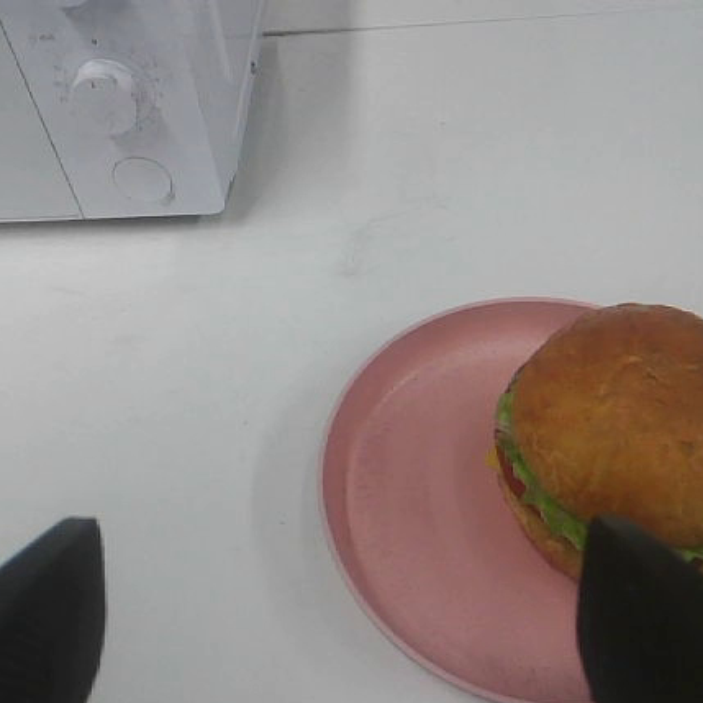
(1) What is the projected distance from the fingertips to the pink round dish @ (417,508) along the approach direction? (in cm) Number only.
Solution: 23.5
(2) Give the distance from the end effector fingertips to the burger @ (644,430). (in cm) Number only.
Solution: 21.3
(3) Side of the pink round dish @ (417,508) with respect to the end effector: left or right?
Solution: right
